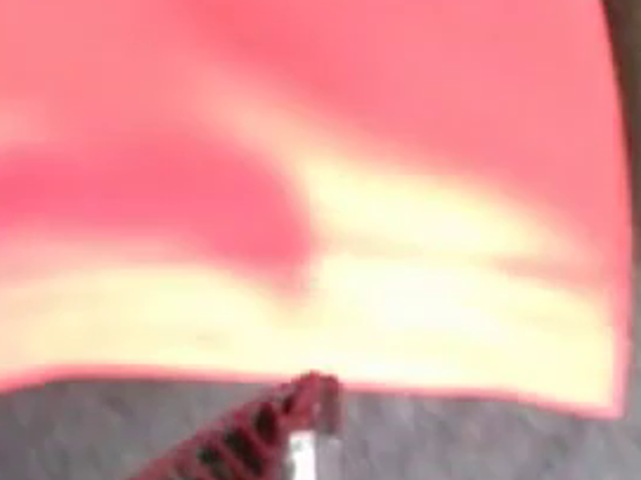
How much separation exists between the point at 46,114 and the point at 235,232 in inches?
1.13

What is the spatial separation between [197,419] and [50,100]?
0.049m

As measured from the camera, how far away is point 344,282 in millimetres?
147

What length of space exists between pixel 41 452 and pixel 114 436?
11 millimetres

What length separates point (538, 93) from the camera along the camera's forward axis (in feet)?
0.448

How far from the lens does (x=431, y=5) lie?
5.27 inches

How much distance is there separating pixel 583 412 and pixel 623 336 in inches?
0.50

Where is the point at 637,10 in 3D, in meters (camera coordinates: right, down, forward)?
(0.039, -0.029, 0.132)

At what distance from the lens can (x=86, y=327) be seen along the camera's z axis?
15.1 centimetres

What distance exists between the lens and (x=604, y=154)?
13.8 cm

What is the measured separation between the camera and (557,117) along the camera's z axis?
13.7 centimetres

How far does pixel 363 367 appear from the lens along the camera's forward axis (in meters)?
0.151

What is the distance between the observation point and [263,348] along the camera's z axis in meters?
0.151

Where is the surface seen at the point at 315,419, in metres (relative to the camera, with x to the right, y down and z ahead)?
(-0.001, 0.020, 0.119)

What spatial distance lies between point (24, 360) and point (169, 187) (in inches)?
1.32

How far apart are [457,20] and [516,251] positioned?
3.2cm

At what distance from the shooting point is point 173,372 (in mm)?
153

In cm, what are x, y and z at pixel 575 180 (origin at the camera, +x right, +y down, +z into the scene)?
(3.3, -0.8, 13.9)
